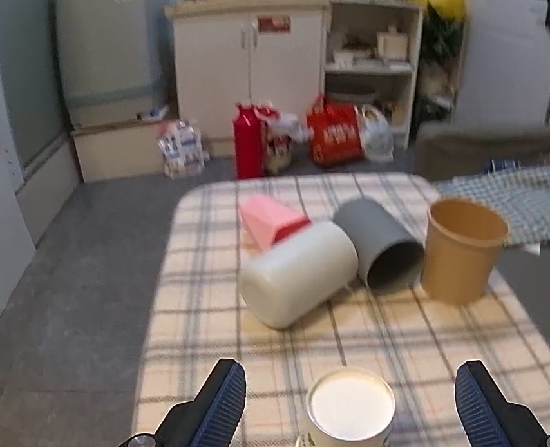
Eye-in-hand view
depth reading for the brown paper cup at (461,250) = 13 inches
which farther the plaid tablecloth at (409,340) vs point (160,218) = point (160,218)
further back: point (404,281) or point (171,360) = point (404,281)
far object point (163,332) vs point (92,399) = point (92,399)
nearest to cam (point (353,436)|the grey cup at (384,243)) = point (353,436)
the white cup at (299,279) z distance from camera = 14 inches
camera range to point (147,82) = 67 inches
